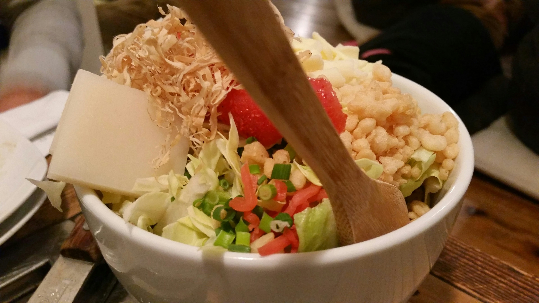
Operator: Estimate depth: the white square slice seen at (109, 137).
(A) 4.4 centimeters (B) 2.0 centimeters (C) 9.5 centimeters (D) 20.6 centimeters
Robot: (D)
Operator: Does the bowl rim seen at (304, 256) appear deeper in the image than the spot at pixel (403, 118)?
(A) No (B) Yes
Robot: (A)
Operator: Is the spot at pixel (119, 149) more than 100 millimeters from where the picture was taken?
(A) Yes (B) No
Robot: (A)
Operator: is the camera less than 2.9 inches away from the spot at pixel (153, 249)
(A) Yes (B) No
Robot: (B)
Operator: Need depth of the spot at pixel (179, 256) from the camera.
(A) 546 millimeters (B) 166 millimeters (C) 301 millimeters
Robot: (B)
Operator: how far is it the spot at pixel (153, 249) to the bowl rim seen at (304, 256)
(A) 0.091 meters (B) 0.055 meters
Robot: (B)
